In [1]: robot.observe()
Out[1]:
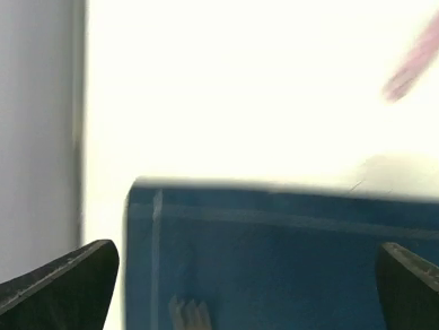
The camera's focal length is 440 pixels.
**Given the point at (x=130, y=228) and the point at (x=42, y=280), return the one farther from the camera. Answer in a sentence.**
For the point at (x=130, y=228) versus the point at (x=42, y=280), the deeper object is the point at (x=130, y=228).

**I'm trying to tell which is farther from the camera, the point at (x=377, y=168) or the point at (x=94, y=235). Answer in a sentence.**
Between the point at (x=377, y=168) and the point at (x=94, y=235), the object deeper in the scene is the point at (x=94, y=235).

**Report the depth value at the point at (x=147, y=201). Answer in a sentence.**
The z-distance from the camera to the point at (x=147, y=201) is 29.9 centimetres.

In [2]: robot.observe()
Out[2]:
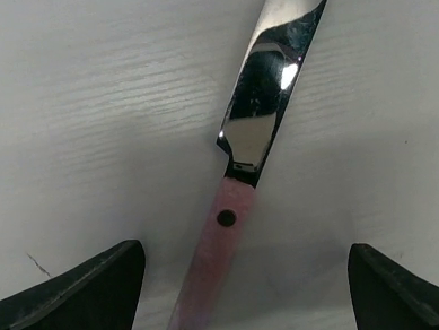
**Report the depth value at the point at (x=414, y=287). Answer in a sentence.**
The z-distance from the camera to the point at (x=414, y=287) is 9.4 centimetres.

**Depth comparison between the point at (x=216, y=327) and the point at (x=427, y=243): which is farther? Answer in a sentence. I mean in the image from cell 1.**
Of the point at (x=216, y=327) and the point at (x=427, y=243), the one with the larger depth is the point at (x=216, y=327).

